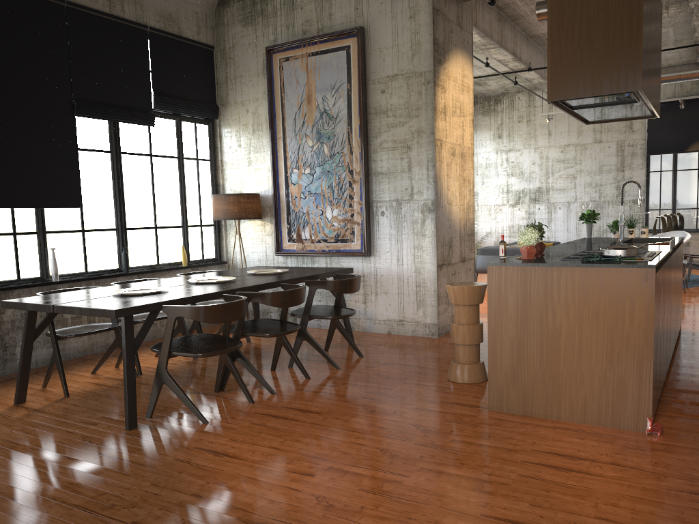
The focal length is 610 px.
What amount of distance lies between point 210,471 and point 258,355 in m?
3.44

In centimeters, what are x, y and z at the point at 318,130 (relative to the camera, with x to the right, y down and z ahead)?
(-45, -218, 872)

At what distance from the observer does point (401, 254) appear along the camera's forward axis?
8320mm

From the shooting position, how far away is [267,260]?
9533 mm

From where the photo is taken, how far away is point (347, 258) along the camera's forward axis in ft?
28.8

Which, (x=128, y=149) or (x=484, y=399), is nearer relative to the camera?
(x=484, y=399)

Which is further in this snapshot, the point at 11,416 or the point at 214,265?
the point at 214,265

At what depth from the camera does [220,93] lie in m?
9.66

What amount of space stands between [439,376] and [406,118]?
3.64 m

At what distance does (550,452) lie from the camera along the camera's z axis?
4.20 meters

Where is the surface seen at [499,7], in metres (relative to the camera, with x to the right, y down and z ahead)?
(2.66, -4.87, 10.74)

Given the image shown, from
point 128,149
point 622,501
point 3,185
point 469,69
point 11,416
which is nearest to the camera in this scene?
point 622,501

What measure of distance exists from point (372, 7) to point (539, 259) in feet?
15.7

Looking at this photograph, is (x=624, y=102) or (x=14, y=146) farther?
(x=14, y=146)

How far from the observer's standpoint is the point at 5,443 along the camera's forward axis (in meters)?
4.73

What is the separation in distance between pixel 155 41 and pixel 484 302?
6993 mm

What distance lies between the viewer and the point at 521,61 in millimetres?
12252

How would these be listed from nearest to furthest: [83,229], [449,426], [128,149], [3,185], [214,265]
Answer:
1. [449,426]
2. [3,185]
3. [83,229]
4. [128,149]
5. [214,265]

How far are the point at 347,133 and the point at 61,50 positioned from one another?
3729mm

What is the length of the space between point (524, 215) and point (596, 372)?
47.5 ft

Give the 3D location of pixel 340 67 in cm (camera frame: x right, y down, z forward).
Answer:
(-12, -297, 842)

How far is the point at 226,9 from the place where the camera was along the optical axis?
30.9 ft

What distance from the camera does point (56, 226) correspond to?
295 inches
